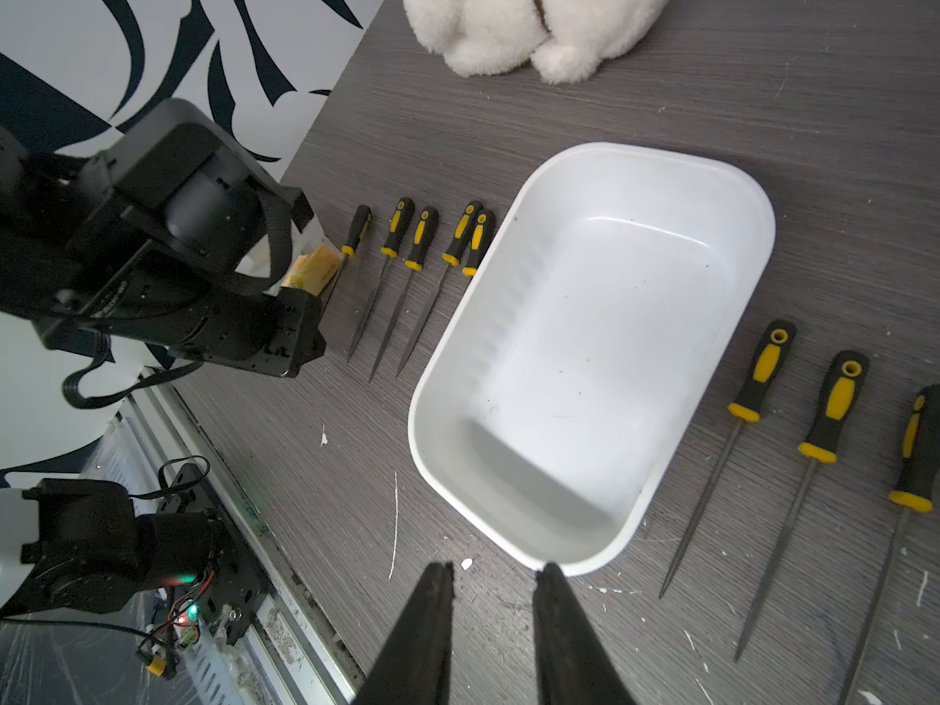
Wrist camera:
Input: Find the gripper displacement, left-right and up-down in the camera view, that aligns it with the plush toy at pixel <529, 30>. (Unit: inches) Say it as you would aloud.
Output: One inch to the right, seven inches up
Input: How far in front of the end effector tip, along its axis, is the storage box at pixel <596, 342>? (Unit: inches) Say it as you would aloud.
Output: Eight inches
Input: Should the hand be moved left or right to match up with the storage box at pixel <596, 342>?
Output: Right
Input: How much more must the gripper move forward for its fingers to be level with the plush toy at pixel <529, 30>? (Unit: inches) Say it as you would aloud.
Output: Fourteen inches
